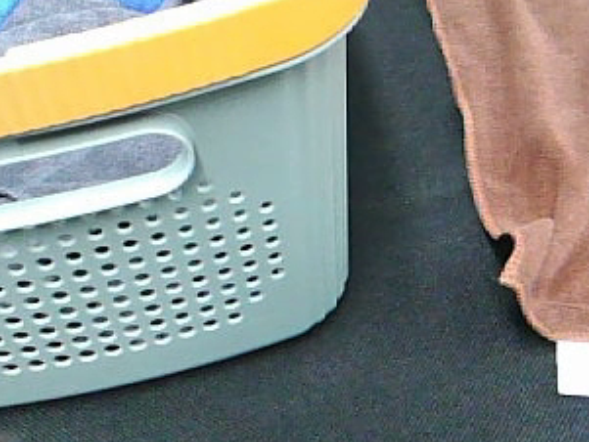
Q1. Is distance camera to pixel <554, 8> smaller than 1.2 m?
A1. Yep.

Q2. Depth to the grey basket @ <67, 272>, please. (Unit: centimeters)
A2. 35.2 cm.

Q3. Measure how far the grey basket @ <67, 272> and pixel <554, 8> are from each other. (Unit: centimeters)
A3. 35.6 cm.

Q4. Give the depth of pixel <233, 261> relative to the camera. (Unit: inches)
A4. 14.7 in.

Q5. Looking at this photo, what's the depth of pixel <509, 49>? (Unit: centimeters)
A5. 55.1 cm.

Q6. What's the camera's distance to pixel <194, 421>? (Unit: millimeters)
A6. 412 mm.

